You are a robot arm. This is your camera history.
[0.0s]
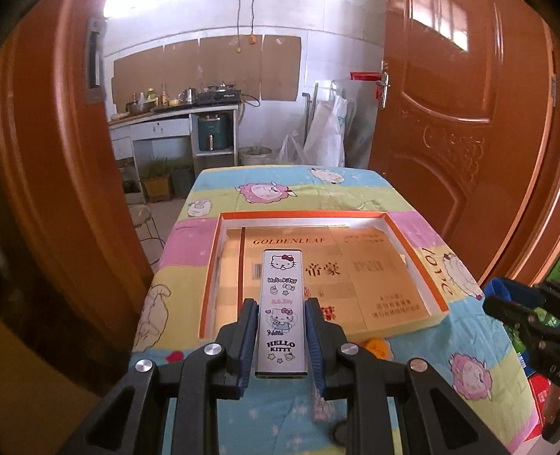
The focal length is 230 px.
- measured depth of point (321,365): 6.6 cm
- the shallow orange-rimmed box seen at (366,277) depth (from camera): 30.3 cm
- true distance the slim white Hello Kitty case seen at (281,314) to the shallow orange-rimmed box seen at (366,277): 22.7 cm
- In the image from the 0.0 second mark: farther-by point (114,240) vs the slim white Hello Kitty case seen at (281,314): 9.4 cm
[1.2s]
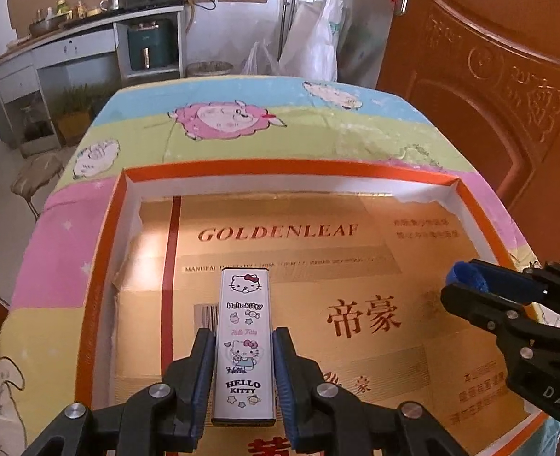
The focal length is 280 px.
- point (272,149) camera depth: 27.3 cm
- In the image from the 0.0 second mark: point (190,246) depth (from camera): 34.9 cm
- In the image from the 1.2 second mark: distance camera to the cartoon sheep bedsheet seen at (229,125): 29.9 cm
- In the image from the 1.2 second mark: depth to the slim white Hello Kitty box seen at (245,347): 10.8 cm
